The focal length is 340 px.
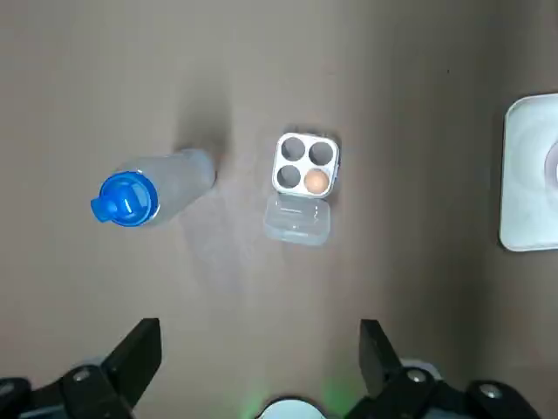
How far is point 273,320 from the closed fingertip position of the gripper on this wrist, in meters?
0.55

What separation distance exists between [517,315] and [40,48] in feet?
3.27

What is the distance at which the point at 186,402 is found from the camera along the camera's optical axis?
0.74m

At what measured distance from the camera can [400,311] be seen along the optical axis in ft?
2.16

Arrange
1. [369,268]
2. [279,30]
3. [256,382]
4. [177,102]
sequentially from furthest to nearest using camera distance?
1. [256,382]
2. [369,268]
3. [177,102]
4. [279,30]

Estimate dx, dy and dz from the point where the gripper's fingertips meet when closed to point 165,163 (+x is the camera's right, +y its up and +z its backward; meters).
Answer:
(-0.144, 0.117, -0.289)

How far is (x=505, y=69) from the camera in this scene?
54.6 centimetres

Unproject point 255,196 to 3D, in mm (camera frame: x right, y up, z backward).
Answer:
(-47, 32, -621)

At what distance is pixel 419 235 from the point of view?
61.9cm

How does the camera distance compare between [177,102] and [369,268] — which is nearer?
[177,102]

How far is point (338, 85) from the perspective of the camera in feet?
1.86

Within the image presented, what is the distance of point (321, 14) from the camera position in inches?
21.38

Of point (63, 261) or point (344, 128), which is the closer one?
point (344, 128)

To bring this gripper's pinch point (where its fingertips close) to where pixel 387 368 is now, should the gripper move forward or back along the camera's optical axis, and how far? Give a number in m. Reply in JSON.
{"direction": "back", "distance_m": 0.051}

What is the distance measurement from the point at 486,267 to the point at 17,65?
3.011 ft

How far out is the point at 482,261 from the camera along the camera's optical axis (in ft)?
2.05

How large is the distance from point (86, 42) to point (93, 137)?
15.9 centimetres

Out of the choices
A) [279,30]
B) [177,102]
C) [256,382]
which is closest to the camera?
[279,30]

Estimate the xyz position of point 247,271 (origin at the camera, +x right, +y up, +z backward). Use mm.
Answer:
(-64, -110, -656)

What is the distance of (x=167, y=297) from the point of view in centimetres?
67.9

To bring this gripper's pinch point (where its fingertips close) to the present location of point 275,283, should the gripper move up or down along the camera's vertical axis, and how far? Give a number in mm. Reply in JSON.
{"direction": "down", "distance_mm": 83}

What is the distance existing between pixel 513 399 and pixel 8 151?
799 millimetres

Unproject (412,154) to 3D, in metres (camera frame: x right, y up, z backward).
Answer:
(0.230, 0.103, -0.586)

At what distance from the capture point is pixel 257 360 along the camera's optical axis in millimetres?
702

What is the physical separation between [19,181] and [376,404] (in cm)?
77.0

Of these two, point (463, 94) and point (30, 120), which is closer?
point (463, 94)

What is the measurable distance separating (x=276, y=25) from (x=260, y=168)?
0.776 ft
